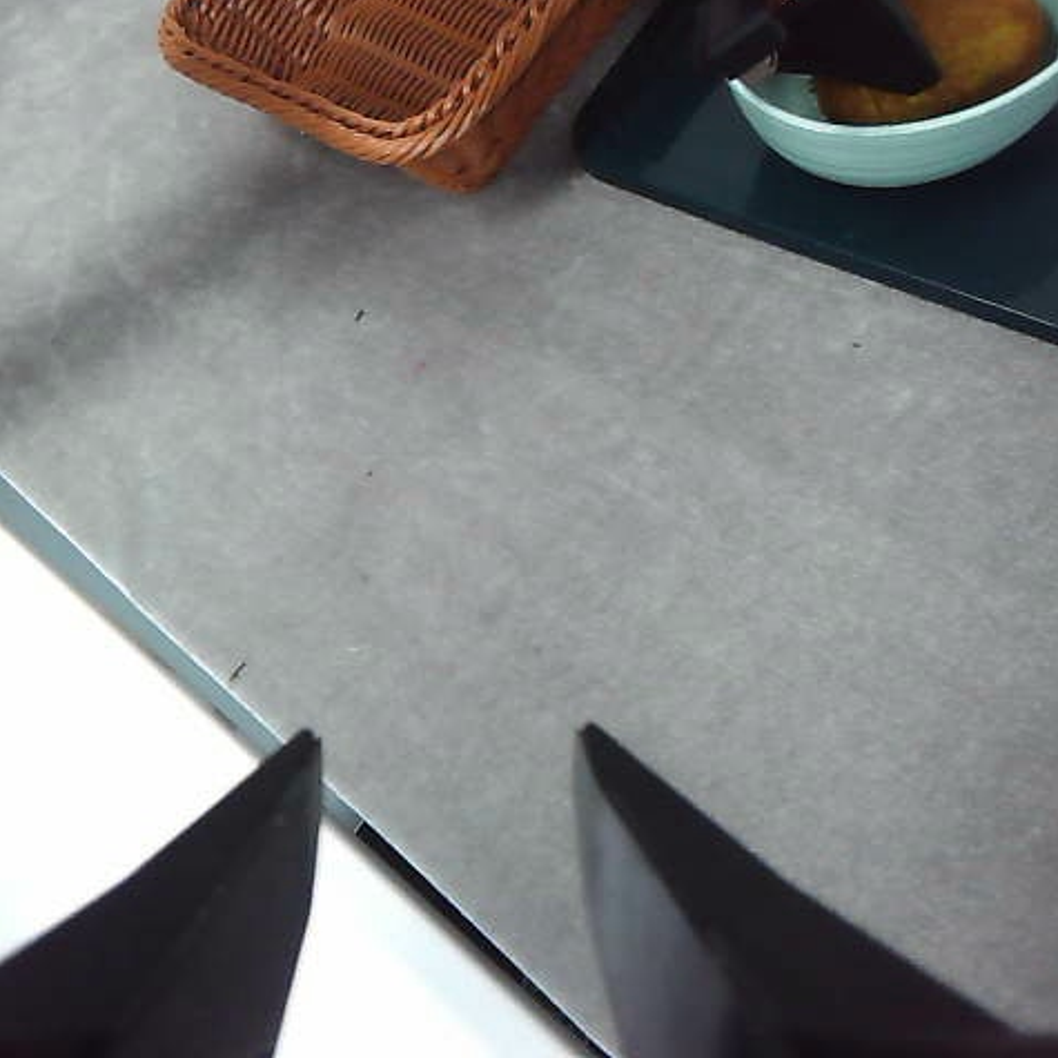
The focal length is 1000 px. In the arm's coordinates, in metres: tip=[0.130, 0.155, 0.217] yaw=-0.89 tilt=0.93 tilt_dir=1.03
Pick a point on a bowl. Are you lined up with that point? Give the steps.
Bowl: pixel (914, 139)
Going straight down, the gripper lands at: (734, 924)
Gap right in the picture ≈ 0.088 m
Gap up in the picture ≈ 0.208 m
Picture right, in the arm's axes = (cos(yaw), sin(yaw)) = (cos(-0.89), sin(-0.89)) = (0.629, -0.777)
Picture up, in the arm's axes = (-sin(yaw), cos(yaw)) = (0.777, 0.629)
Move = gap right · picture right + gap up · picture up = 0.088 · (0.629, -0.777) + 0.208 · (0.777, 0.629) = (0.217, 0.062) m
New position = tip + move = (0.130, 0.155) + (0.217, 0.062) = (0.347, 0.217) m
Distance to move = √(0.217² + 0.062²) = 0.226 m
Lined up (within 0.02 m)? 0.226 ≥ 0.02, so no
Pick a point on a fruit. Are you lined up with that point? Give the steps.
Fruit: pixel (936, 41)
Going straight down, the gripper lands at: (734, 924)
Gap right in the picture ≈ 0.102 m
Gap up in the picture ≈ 0.250 m
Picture right, in the arm's axes = (cos(yaw), sin(yaw)) = (cos(-0.89), sin(-0.89)) = (0.629, -0.777)
Picture up, in the arm's axes = (-sin(yaw), cos(yaw)) = (0.777, 0.629)
Move = gap right · picture right + gap up · picture up = 0.102 · (0.629, -0.777) + 0.250 · (0.777, 0.629) = (0.258, 0.078) m
New position = tip + move = (0.130, 0.155) + (0.258, 0.078) = (0.388, 0.233) m
Distance to move = √(0.258² + 0.078²) = 0.270 m
Lined up (within 0.02 m)? 0.270 ≥ 0.02, so no
